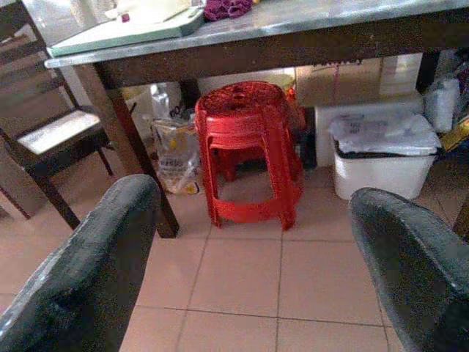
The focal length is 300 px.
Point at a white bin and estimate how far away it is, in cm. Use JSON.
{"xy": [401, 175], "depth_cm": 98.9}
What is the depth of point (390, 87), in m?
1.082
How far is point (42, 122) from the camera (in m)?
1.213
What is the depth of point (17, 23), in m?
1.116
